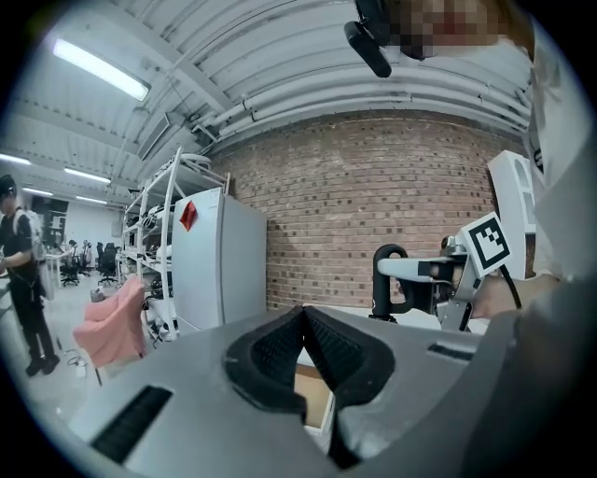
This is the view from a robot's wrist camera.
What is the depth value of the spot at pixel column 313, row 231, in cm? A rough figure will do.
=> about 114 cm
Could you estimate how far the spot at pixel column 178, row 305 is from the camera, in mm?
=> about 783 mm
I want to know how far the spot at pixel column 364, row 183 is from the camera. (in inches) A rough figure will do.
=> about 41 in
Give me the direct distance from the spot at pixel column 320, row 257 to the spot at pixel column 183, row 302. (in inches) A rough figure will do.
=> about 42 in
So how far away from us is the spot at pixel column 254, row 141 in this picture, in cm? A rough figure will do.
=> about 145 cm
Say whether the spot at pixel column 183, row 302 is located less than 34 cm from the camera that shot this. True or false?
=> false
